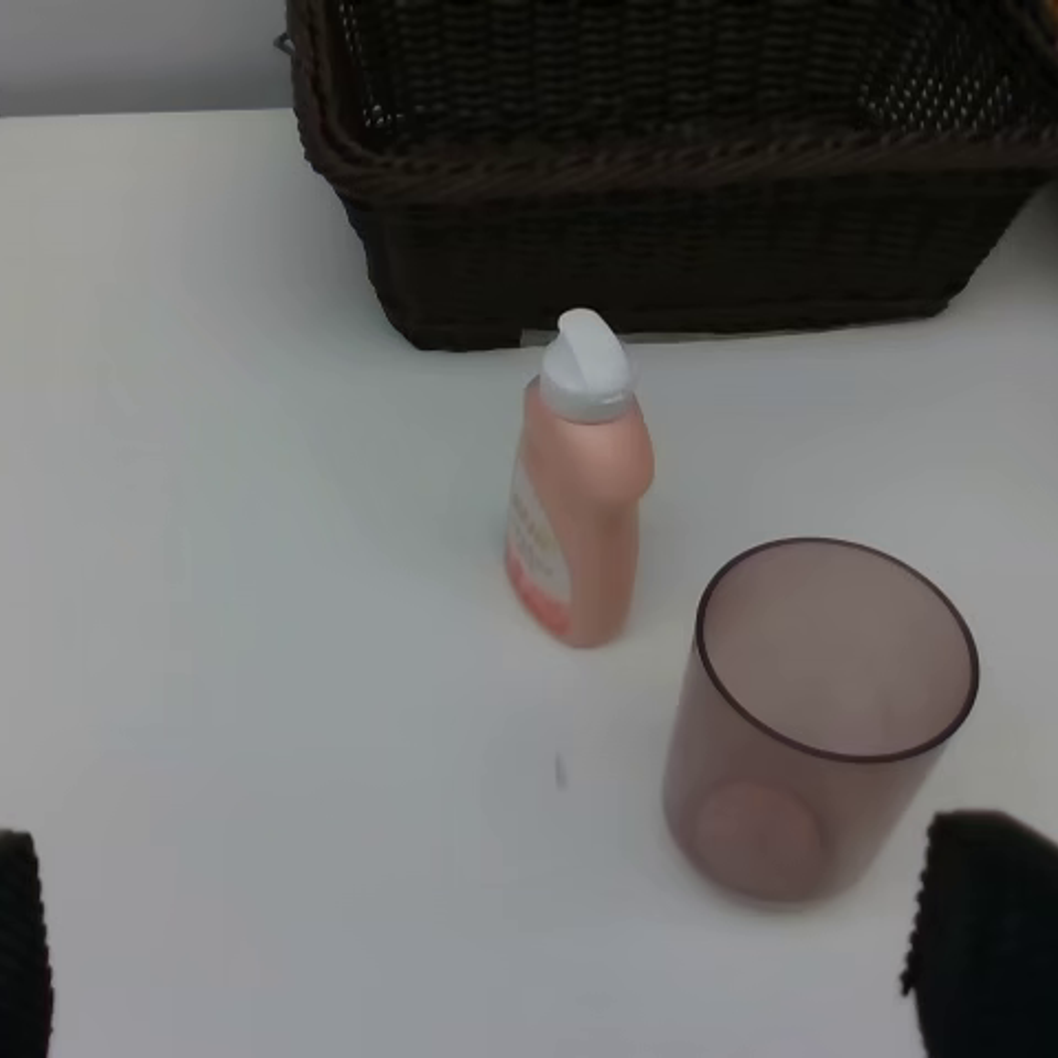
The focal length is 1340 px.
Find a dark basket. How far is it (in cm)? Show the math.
Position in the image: (673, 223)
Endpoints: (325, 176), (1050, 176)
Size in pixels = 1050 − 325 = 725 px
True size ≈ 25.9 cm
Distance from the camera = focal length × true size / size in pixels = 1340 × 25.9 / 725 = 47.9 cm
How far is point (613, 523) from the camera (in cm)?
41.8
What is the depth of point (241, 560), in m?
0.487
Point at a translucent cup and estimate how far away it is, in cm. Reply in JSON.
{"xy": [818, 717], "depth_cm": 40.5}
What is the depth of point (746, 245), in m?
0.515
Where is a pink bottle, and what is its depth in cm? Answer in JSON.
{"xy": [580, 510], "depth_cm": 41.5}
